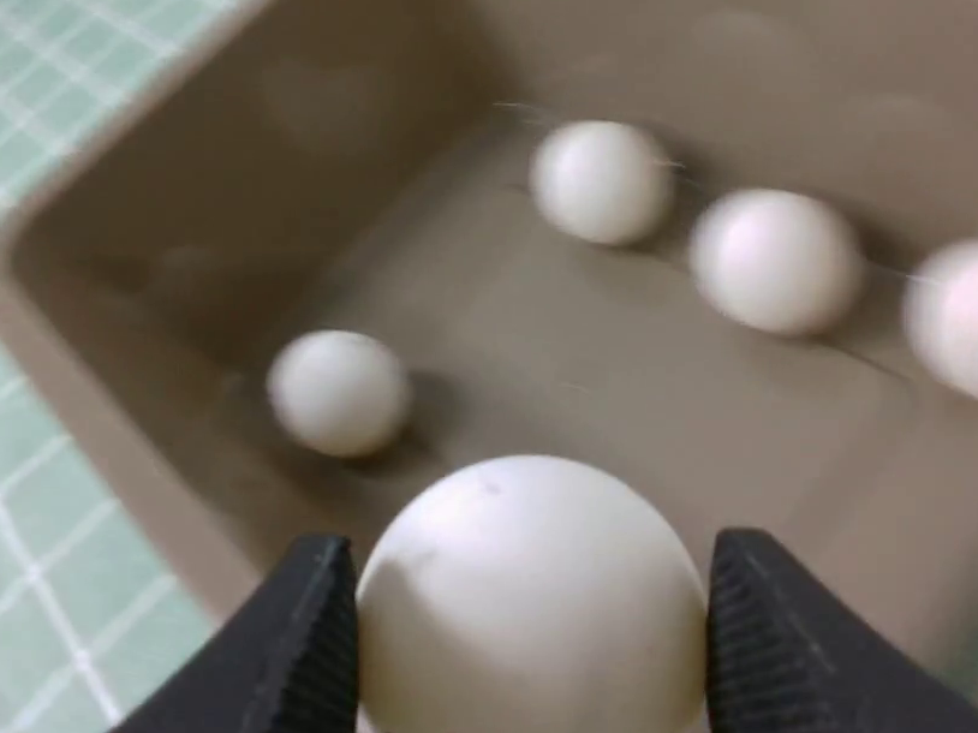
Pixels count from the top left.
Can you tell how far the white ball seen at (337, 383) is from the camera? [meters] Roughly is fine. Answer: Estimated at 0.33 meters.
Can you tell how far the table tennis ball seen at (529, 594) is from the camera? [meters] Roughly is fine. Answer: Estimated at 0.10 meters.
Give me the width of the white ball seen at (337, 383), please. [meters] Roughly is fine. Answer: About 0.05 meters.
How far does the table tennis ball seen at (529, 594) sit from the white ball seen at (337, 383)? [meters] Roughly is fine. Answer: Straight line: 0.24 meters.
